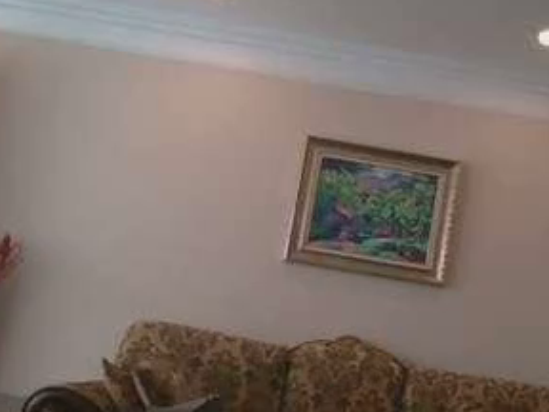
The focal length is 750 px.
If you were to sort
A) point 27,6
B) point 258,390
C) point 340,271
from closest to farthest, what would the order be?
point 258,390, point 340,271, point 27,6

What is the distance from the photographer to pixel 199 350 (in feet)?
10.994

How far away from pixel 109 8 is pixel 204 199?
1.122 meters

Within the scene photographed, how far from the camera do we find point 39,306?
147.30 inches

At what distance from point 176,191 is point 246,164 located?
37.5cm

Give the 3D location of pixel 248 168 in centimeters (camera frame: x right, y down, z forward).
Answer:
(-12.3, -18.4, 382.3)

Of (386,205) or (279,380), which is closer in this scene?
(279,380)

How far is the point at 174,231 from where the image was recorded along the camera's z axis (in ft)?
12.394

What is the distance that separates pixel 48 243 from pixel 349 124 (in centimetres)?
160.7

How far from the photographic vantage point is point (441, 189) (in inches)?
146.35

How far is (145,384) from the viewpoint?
2.826 metres

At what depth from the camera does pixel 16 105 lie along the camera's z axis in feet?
13.029

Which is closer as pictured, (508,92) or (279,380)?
(279,380)

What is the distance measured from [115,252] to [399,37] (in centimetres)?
175.9

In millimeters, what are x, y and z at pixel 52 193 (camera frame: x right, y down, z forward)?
(-1093, -57, 3860)

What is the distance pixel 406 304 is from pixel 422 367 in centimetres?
31.6

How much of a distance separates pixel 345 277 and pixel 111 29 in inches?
69.63

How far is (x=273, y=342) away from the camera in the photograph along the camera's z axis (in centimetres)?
363.2

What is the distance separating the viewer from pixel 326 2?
3514 mm

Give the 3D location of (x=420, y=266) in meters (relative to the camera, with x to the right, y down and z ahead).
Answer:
(0.726, 0.300, 3.653)

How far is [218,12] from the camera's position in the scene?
3.859m

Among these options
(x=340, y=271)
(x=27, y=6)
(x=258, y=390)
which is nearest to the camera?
(x=258, y=390)
